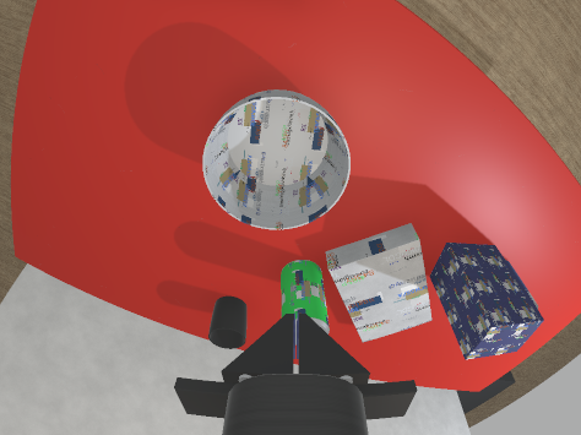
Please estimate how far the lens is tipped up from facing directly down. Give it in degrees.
35

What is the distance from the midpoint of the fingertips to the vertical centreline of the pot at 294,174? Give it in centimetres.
2.4

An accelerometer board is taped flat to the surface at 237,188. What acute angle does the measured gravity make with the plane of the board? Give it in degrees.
12

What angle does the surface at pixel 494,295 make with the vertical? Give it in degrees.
0

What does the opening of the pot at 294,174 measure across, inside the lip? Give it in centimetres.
14.8

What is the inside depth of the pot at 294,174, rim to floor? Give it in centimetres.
7.5

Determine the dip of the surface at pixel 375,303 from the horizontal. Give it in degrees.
0

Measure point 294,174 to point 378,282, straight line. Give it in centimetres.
21.4

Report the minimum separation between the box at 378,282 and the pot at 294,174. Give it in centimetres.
12.0

